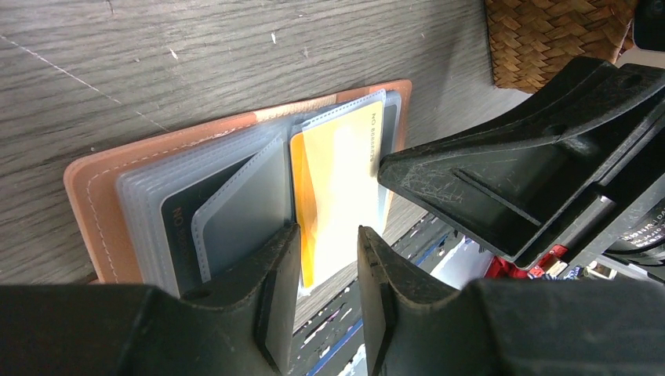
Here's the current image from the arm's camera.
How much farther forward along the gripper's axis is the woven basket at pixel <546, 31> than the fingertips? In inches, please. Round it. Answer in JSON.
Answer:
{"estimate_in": 5}
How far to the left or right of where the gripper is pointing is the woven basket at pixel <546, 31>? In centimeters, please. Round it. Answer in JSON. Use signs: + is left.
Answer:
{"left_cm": -14}
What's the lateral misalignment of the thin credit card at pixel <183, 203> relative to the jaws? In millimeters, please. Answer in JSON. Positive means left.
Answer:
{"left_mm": 42}
